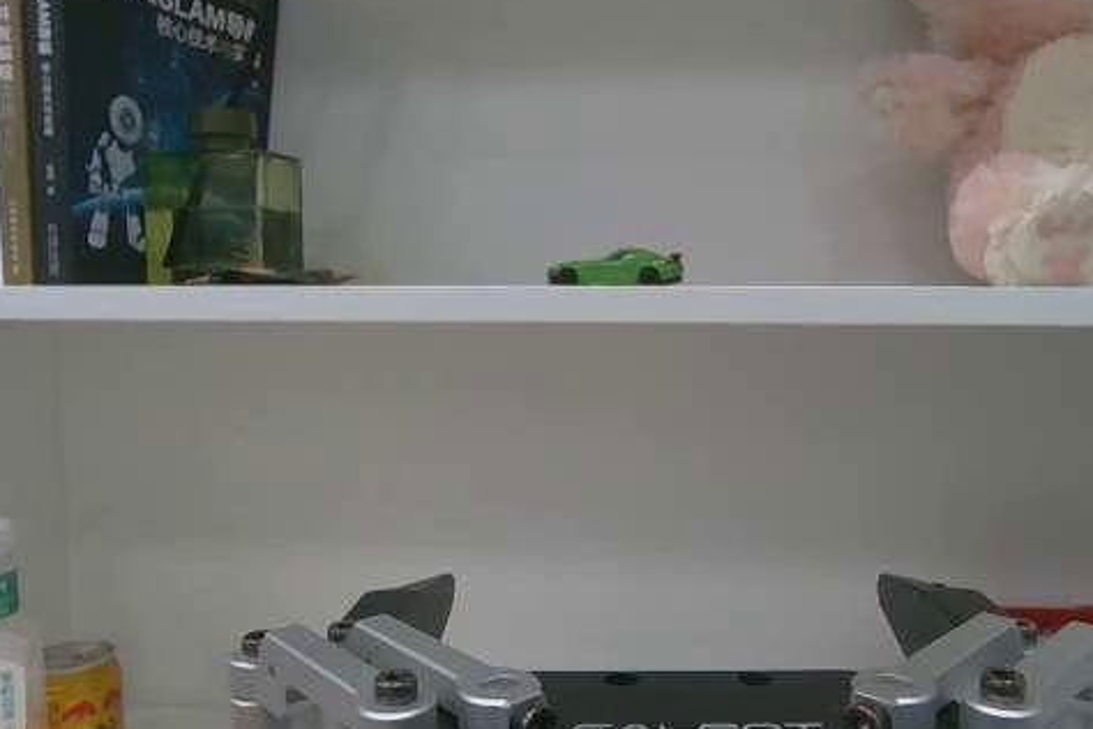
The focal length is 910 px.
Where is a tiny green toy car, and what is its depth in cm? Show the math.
Pixel: (619, 268)
Endpoints: (552, 266), (683, 266)
Span in pixels = 683 − 552 = 131 px
True span ≈ 7.9 cm
Distance = focal length × true span / span in pixels = 910 × 7.9 / 131 = 54.9 cm
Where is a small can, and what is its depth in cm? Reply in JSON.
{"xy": [84, 711], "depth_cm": 61.8}
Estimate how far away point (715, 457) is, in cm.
69.0
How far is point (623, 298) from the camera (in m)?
0.44
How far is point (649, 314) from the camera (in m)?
0.44
